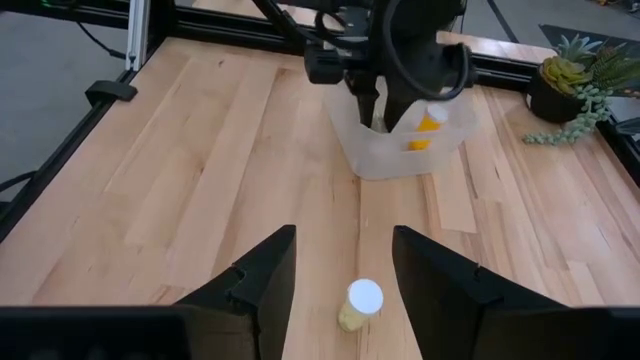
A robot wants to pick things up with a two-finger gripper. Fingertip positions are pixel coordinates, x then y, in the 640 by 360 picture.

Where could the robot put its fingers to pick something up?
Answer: [[332, 291], [381, 329]]

